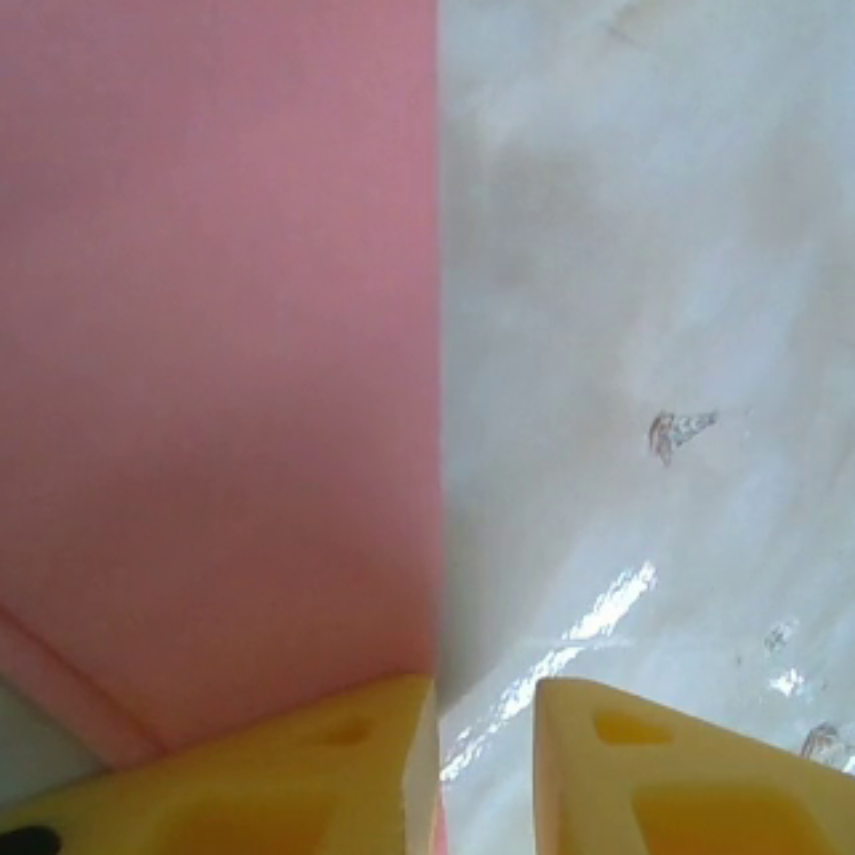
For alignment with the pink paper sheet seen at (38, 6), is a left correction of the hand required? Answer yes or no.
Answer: yes
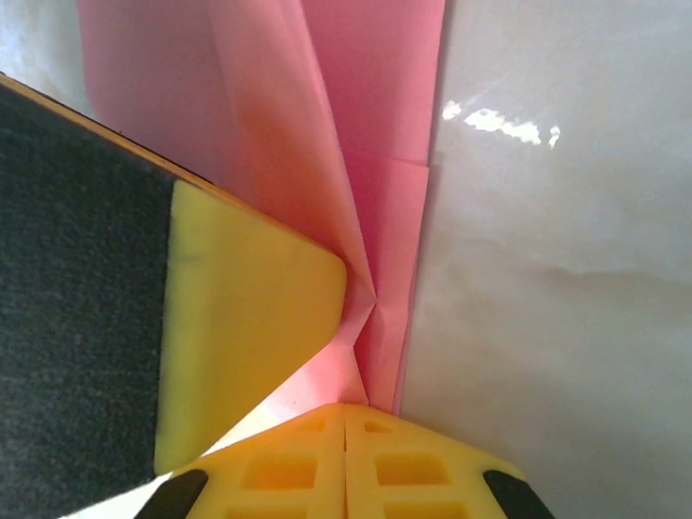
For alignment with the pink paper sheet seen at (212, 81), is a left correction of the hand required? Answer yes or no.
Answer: yes
